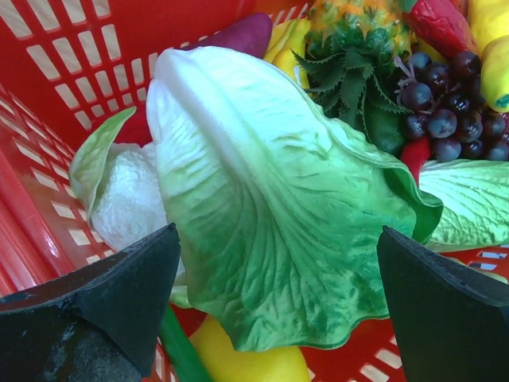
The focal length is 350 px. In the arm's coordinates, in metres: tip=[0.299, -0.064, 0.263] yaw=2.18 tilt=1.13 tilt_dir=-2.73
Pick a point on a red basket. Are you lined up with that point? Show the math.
Red basket: at (46, 61)
Going straight down, the gripper lands at: (271, 235)
Error right in the picture ~ -0.121 m
Error up in the picture ~ 0.115 m
Picture right, in the arm's axes = (cos(yaw), sin(yaw)) = (cos(2.18), sin(2.18)) = (-0.572, 0.820)
Picture up, in the arm's axes = (-sin(yaw), cos(yaw)) = (-0.820, -0.572)
Move = error right * picture right + error up * picture up = -0.121 * (-0.572, 0.820) + 0.115 * (-0.820, -0.572) = (-0.025, -0.165) m
Target = tip + move = (0.299, -0.064) + (-0.025, -0.165) = (0.274, -0.229) m
Distance to move = sqrt((-0.025)**2 + (-0.165)**2) = 0.167 m
Lined up (within 0.02 m)? 0.167 >= 0.02, so no
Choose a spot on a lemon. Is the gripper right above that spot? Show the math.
Lemon: at (276, 365)
Going straight down, the gripper lands at: (271, 235)
Error right in the picture ~ 0.026 m
Error up in the picture ~ -0.073 m
Picture right, in the arm's axes = (cos(yaw), sin(yaw)) = (cos(2.18), sin(2.18)) = (-0.572, 0.820)
Picture up, in the arm's axes = (-sin(yaw), cos(yaw)) = (-0.820, -0.572)
Move = error right * picture right + error up * picture up = 0.026 * (-0.572, 0.820) + (-0.073) * (-0.820, -0.572) = (0.045, 0.063) m
Target = tip + move = (0.299, -0.064) + (0.045, 0.063) = (0.344, -0.001) m
Distance to move = sqrt(0.045**2 + 0.063**2) = 0.077 m
Lined up (within 0.02 m)? 0.077 >= 0.02, so no
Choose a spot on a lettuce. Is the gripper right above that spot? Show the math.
Lettuce: at (283, 192)
Going straight down, the gripper lands at: (271, 235)
Error right in the picture ~ 0.002 m
Error up in the picture ~ 0.018 m
Picture right, in the arm's axes = (cos(yaw), sin(yaw)) = (cos(2.18), sin(2.18)) = (-0.572, 0.820)
Picture up, in the arm's axes = (-sin(yaw), cos(yaw)) = (-0.820, -0.572)
Move = error right * picture right + error up * picture up = 0.002 * (-0.572, 0.820) + 0.018 * (-0.820, -0.572) = (-0.016, -0.009) m
Target = tip + move = (0.299, -0.064) + (-0.016, -0.009) = (0.283, -0.073) m
Distance to move = sqrt((-0.016)**2 + (-0.009)**2) = 0.018 m
Lined up (within 0.02 m)? 0.018 < 0.02, so yes
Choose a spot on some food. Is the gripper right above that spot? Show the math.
Food: at (243, 37)
Going straight down, the gripper lands at: (271, 235)
Error right in the picture ~ 0.013 m (as if seen from straight overhead; perspective puts the point's pixel left of the landing spot)
Error up in the picture ~ 0.172 m
Picture right, in the arm's axes = (cos(yaw), sin(yaw)) = (cos(2.18), sin(2.18)) = (-0.572, 0.820)
Picture up, in the arm's axes = (-sin(yaw), cos(yaw)) = (-0.820, -0.572)
Move = error right * picture right + error up * picture up = 0.013 * (-0.572, 0.820) + 0.172 * (-0.820, -0.572) = (-0.148, -0.088) m
Target = tip + move = (0.299, -0.064) + (-0.148, -0.088) = (0.151, -0.152) m
Distance to move = sqrt((-0.148)**2 + (-0.088)**2) = 0.172 m
Lined up (within 0.02 m)? 0.172 >= 0.02, so no
